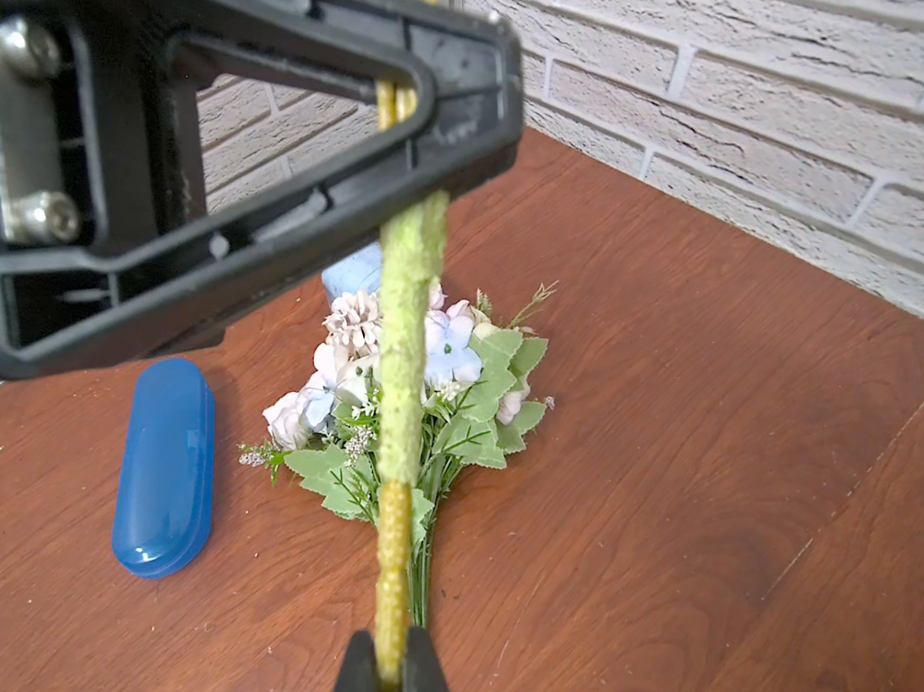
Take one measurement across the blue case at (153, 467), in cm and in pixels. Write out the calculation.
Real size ≈ 6.2 cm
Edge pixels: (122, 463), (212, 475)
Size in the image = √((212 − 122)² + (475 − 463)²) = 91 px
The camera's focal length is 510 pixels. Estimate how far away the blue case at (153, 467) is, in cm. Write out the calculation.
Depth = focal length × real size / size in the image = 510 × 6.2 / 91 = 34.7 cm
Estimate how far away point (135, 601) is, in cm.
34.4
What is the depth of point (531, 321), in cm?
43.9
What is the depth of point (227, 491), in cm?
38.3
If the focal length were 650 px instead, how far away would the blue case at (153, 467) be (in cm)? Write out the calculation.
Depth = focal length × real size / size in the image = 650 × 6.2 / 91 = 44.3 cm
